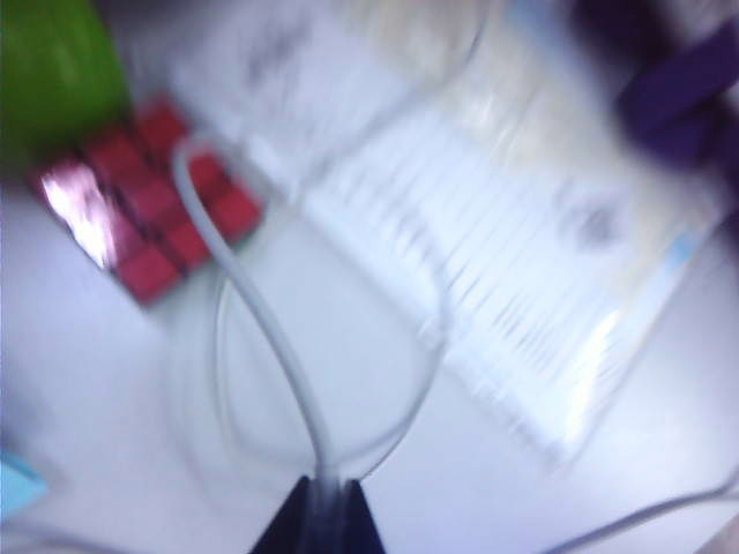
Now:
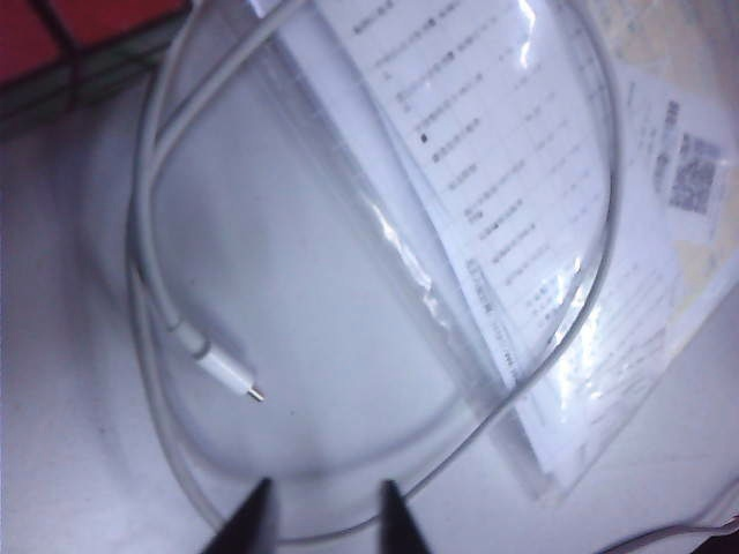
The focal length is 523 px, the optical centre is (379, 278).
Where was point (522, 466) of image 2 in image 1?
[527, 440]
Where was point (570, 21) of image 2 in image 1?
[473, 149]
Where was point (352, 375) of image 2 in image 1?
[384, 381]
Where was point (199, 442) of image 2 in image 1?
[299, 429]
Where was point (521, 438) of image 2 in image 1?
[519, 418]
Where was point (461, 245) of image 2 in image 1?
[436, 290]
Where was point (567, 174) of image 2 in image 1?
[498, 235]
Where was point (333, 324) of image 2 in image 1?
[365, 351]
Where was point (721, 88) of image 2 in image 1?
[603, 157]
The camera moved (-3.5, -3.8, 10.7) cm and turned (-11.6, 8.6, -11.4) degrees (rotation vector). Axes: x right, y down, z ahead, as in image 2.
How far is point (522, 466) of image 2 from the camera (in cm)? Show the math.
Match in image 1: (527, 440)
Lens distortion: small
Without the rotation = (527, 440) rotated by (11.6, -8.6, 11.4) degrees = (419, 344)
Parallax in y = 344 - 466 = -122 px
Pixels from centre = 344 - 278 = 66 px
Depth = (focal length × move down - pixels from centre × move ahead) / parallax = (523 × (-3.8) - 66 × 10.7) / (-122) = (-1987.4 - 706.2) / (-122) = -2693.6 / (-122) = 22.1 cm
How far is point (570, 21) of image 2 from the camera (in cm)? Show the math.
Match in image 1: (473, 149)
Lens distortion: small
Without the rotation = (473, 149) rotated by (11.6, -8.6, 11.4) degrees = (433, 49)
Parallax in x = 433 - 570 = -137 px
Pixels from centre = 433 - 379 = 54 px
Depth = (focal length × move right - pixels from centre × move ahead) / parallax = (523 × (-3.5) - 54 × 10.7) / (-137) = (-1830.5 - 577.8) / (-137) = -2408.3 / (-137) = 17.6 cm
